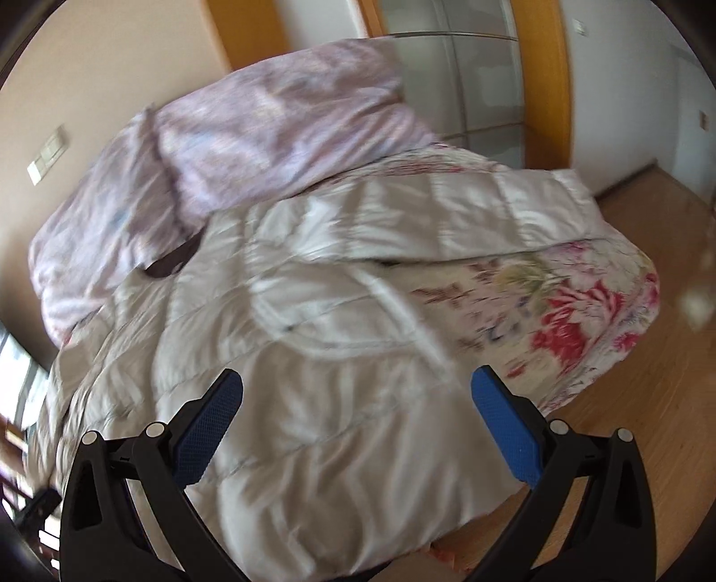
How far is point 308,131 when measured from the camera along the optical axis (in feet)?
1.55

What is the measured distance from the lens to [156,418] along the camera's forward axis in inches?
8.83

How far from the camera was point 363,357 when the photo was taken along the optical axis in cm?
22.2

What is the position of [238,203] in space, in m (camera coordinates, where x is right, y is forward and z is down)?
(-0.242, 0.508, -0.180)

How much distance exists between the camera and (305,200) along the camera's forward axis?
0.46 meters

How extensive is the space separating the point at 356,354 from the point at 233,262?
0.27 meters

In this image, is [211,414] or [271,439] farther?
[271,439]

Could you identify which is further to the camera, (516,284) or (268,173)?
(268,173)

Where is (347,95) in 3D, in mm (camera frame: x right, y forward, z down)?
(-20, 484, -423)

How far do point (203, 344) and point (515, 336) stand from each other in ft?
1.06

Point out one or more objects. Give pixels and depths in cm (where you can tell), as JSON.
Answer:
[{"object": "jacket", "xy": [290, 358], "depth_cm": 24.3}, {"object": "wood-framed glass door", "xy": [474, 76]}, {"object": "floral bedspread", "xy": [581, 305], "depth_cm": 22.6}]

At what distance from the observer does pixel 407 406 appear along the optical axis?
0.18 meters

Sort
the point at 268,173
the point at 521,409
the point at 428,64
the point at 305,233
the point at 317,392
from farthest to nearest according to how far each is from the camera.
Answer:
the point at 428,64, the point at 268,173, the point at 305,233, the point at 317,392, the point at 521,409

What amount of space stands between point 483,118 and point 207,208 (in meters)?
1.33

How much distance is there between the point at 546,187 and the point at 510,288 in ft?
0.74

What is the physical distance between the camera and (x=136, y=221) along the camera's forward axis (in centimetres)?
44.0

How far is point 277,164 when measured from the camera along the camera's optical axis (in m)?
0.49

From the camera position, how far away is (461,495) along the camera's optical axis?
0.13 meters
